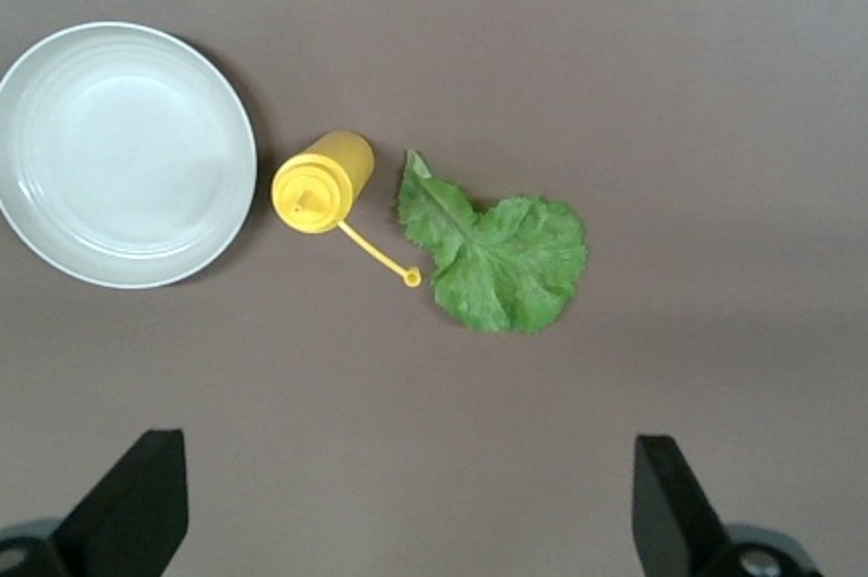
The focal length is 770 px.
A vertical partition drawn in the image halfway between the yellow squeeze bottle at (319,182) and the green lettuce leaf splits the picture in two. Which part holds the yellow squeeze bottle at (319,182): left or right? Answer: left
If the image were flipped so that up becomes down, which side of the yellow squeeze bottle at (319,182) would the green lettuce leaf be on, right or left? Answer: right
